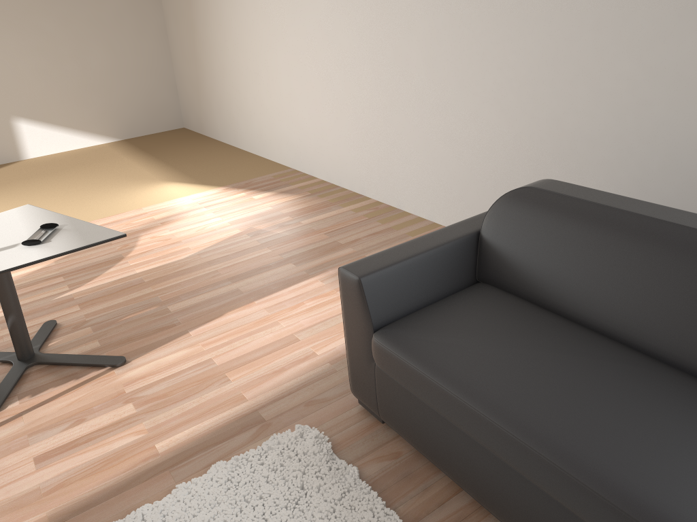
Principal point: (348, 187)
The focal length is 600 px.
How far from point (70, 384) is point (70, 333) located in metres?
0.52

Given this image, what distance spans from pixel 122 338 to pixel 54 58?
18.1 ft

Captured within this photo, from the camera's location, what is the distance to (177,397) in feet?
8.82

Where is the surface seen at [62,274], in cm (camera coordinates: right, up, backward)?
(-195, -60, -408)

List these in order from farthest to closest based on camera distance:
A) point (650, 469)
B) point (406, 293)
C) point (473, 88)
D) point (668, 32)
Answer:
point (473, 88) > point (668, 32) > point (406, 293) > point (650, 469)

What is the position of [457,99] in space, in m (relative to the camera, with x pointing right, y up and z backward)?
(0.70, 0.57, -3.87)

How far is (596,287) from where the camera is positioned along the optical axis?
6.76 ft

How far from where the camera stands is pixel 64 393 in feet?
9.16

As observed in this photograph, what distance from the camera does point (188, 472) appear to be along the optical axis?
7.39 feet

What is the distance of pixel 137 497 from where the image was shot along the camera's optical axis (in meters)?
2.16

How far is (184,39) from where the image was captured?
7.72 metres

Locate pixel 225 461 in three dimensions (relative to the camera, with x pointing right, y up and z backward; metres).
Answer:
(-0.46, -1.03, -2.25)

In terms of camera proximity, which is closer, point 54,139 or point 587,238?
point 587,238

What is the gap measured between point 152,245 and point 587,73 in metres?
3.17

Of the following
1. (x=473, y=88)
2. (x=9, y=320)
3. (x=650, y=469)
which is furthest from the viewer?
(x=473, y=88)

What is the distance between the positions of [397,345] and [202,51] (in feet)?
19.7

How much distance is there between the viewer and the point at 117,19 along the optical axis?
7.82m

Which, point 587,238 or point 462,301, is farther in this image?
point 462,301

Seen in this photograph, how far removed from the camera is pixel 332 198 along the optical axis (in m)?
5.08

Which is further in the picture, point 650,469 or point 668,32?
point 668,32

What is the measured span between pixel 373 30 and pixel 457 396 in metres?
3.14

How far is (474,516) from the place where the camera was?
195 cm

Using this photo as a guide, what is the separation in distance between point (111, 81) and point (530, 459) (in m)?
7.60
